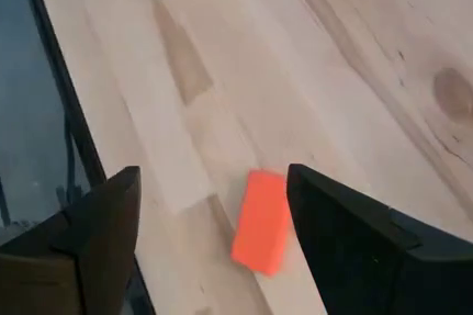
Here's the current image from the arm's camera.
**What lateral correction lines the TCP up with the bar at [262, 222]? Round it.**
About 4 centimetres right.

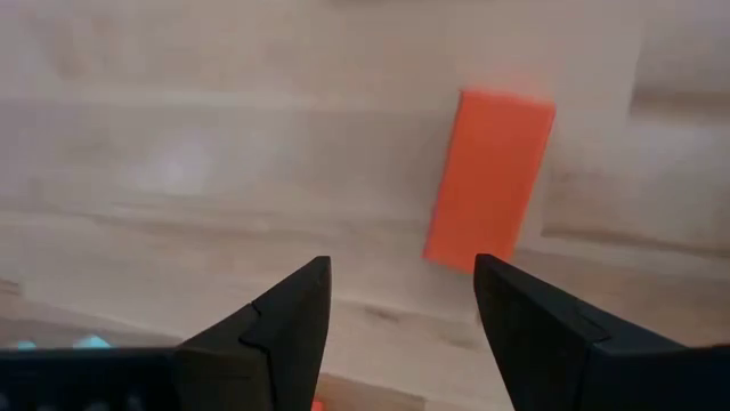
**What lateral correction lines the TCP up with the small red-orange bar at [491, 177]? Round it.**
About 3 centimetres right.

